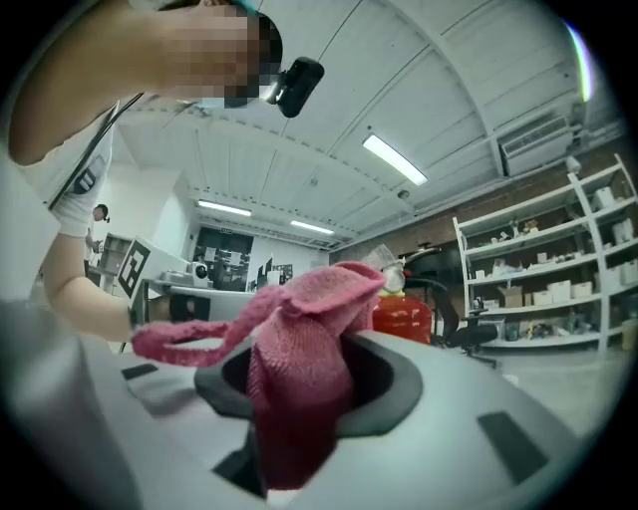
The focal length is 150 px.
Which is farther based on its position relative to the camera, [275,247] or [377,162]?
[275,247]

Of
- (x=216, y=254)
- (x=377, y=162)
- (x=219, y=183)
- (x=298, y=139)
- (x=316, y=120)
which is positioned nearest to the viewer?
(x=316, y=120)

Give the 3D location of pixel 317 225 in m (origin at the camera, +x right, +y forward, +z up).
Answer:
(0.049, 4.353, 0.855)

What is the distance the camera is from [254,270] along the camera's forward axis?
16.174 ft

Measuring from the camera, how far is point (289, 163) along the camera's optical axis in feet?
7.844

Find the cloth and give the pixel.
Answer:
(298, 369)

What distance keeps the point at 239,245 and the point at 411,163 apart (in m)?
5.158

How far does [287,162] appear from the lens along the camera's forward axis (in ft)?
7.778

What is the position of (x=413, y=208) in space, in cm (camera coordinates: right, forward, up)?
(236.2, 319.8, 112.0)

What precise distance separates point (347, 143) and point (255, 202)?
2.640 metres

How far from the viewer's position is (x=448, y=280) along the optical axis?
203.3cm

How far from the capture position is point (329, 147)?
203.5 centimetres

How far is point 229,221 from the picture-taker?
14.436ft

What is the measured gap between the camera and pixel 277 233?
5.071 meters

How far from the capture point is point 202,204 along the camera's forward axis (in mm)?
2784

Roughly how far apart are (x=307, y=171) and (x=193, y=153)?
214.2 centimetres

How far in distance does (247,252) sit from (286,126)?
4.178 metres

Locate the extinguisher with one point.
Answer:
(405, 313)

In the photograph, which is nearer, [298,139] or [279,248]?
[298,139]
